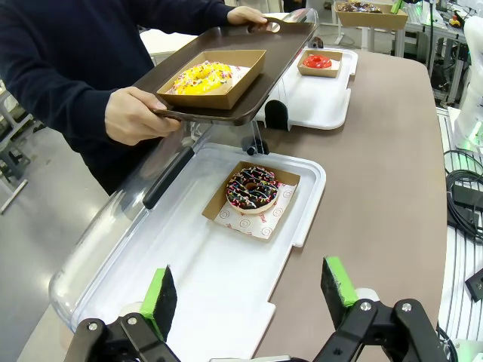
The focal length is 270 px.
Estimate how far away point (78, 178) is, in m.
2.12
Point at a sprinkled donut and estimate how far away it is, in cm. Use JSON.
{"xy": [252, 188], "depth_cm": 47.7}
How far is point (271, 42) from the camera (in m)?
0.52
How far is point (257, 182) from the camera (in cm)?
48.1
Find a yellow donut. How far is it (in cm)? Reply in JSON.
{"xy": [205, 77], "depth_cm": 39.2}
